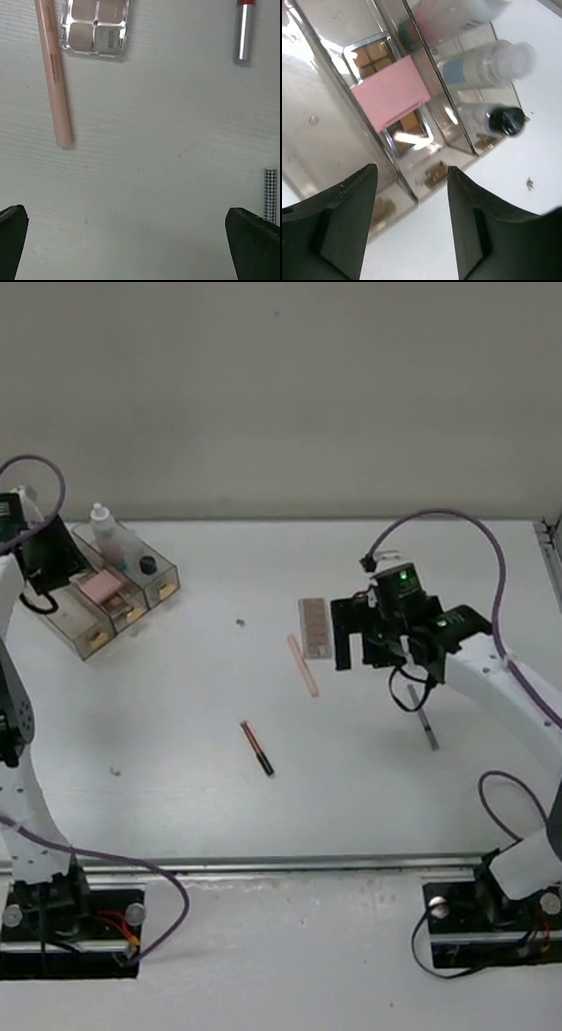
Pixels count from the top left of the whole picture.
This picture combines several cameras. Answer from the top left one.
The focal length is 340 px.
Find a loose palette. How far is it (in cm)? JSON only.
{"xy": [98, 9], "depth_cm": 26.2}
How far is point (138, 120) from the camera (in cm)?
27.6
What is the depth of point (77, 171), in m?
0.288
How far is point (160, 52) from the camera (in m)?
0.266
